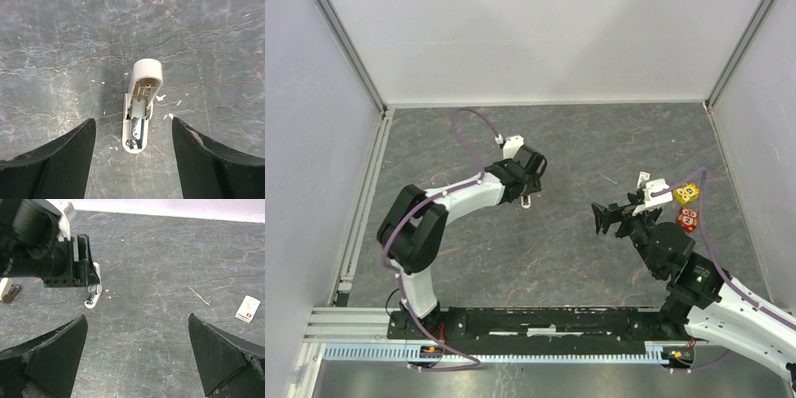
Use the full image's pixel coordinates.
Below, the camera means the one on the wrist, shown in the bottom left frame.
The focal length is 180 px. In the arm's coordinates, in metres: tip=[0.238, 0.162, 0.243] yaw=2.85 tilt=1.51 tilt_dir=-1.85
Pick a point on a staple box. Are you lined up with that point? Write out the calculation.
Staple box: at (248, 309)
Going straight down, the gripper lands at: (155, 378)
Gap right in the picture: about 0.202 m
Gap up in the picture: about 0.126 m
Picture right, in the arm's axes = (cos(yaw), sin(yaw)) = (cos(2.85), sin(2.85)) = (-0.958, 0.287)
Picture up, in the arm's axes = (-sin(yaw), cos(yaw)) = (-0.287, -0.958)
Move = gap right * picture right + gap up * picture up = 0.202 * (-0.958, 0.287) + 0.126 * (-0.287, -0.958) = (-0.230, -0.063) m
Target = tip + move = (0.238, 0.162) + (-0.230, -0.063) = (0.008, 0.099) m
Length of the move = sqrt((-0.230)^2 + (-0.063)^2) = 0.238 m
Lined up (within 0.02 m)? 0.238 >= 0.02, so no
